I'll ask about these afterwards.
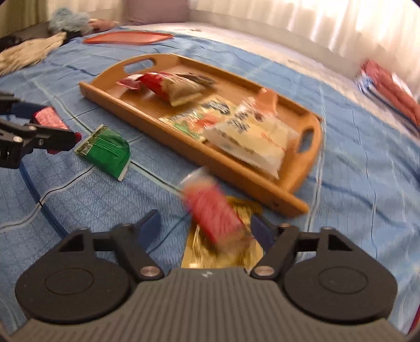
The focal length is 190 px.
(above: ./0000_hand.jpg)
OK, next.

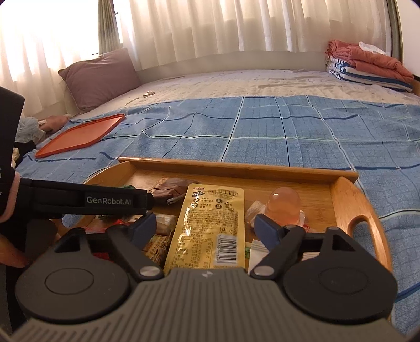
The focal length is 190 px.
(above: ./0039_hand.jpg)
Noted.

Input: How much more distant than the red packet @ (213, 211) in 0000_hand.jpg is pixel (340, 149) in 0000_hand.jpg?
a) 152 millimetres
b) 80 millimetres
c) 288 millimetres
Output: a
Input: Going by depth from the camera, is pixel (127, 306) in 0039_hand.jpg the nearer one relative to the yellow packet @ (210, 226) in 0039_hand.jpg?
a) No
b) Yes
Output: b
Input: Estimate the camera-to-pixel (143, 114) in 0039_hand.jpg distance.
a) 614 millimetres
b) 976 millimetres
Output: a
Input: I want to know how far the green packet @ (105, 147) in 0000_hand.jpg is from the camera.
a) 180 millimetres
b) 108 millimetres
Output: a
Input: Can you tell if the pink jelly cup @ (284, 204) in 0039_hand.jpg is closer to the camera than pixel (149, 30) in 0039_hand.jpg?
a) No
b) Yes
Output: b
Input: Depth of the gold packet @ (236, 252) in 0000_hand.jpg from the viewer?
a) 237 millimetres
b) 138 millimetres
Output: b
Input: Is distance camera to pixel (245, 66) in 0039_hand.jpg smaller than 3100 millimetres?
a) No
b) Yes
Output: b
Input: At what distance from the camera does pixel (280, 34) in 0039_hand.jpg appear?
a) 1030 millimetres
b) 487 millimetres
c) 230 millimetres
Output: a
